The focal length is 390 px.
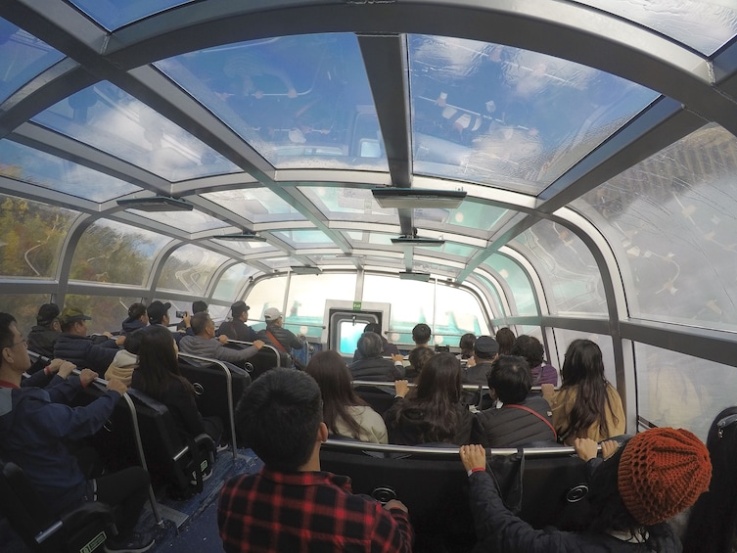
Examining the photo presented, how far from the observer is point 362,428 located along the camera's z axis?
106 inches

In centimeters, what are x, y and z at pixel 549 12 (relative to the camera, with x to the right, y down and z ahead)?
(99, -145, 216)

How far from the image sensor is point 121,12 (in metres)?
2.65

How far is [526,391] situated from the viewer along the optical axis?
265 centimetres

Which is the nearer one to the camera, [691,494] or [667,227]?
[691,494]

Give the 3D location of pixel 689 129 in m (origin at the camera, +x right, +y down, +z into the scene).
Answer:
(2.26, -1.03, 2.78)

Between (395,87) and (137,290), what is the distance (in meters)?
9.66

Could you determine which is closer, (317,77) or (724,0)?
(724,0)

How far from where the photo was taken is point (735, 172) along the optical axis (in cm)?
305

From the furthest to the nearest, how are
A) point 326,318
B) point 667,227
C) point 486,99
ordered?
1. point 326,318
2. point 667,227
3. point 486,99

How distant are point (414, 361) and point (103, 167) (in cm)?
469

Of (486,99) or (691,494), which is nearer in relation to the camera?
(691,494)

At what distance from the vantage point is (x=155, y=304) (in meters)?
6.08

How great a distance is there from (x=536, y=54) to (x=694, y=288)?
3.12 metres

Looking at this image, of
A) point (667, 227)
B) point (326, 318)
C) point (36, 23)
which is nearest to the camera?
point (36, 23)

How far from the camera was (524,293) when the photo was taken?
10711 mm

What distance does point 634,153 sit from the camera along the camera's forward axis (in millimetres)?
3256

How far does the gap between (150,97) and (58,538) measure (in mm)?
3281

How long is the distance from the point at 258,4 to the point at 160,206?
191 inches

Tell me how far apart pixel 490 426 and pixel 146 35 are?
3.51m

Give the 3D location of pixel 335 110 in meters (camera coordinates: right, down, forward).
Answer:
(-0.32, -1.59, 3.77)

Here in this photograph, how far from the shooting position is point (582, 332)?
24.0 feet

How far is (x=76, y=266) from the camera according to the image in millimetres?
8352
